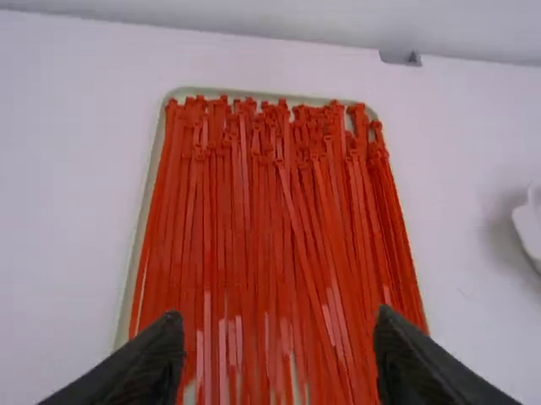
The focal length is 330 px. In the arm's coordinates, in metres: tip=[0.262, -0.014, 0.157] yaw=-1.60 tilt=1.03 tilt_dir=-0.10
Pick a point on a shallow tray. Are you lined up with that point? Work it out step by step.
Shallow tray: pixel (156, 143)
Spot straight below the gripper: (249, 381)
Gap right in the image ≈ -0.108 m
Gap up in the image ≈ 0.220 m
Image right, in the arm's axes = (cos(yaw), sin(yaw)) = (cos(-1.60), sin(-1.60)) = (-0.029, -1.000)
Image up, in the arm's axes = (-sin(yaw), cos(yaw)) = (1.000, -0.029)
Move = gap right * image right + gap up * image up = -0.108 * (-0.029, -1.000) + 0.220 * (1.000, -0.029) = (0.223, 0.102) m
Goal = tip + move = (0.262, -0.014) + (0.223, 0.102) = (0.485, 0.088) m
Distance to move = sqrt(0.223^2 + 0.102^2) = 0.245 m
Lined up (within 0.02 m)? 0.245 >= 0.02, so no
